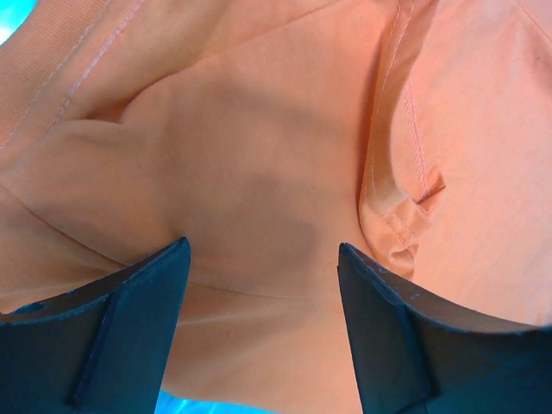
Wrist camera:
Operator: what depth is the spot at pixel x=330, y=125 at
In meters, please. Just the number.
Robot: 0.168
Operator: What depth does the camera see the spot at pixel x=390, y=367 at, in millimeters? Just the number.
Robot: 82
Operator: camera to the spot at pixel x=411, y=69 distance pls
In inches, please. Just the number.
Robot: 7.2
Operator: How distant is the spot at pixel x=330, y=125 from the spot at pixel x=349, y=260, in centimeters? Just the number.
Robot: 7.3
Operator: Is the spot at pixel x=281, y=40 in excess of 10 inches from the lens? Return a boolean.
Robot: False
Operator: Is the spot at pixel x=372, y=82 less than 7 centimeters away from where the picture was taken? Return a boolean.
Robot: False
